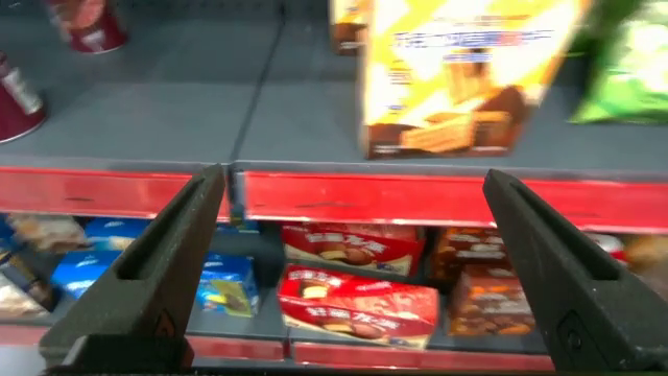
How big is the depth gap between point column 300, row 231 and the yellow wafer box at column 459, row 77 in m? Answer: about 0.393 m
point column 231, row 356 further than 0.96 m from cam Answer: no
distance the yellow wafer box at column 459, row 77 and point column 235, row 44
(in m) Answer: about 0.295 m
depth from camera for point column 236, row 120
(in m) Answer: about 0.316 m
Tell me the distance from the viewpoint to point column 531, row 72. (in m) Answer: about 0.223 m
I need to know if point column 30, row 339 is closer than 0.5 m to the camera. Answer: no
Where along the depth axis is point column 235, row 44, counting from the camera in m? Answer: about 0.415 m
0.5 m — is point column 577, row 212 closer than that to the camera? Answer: yes
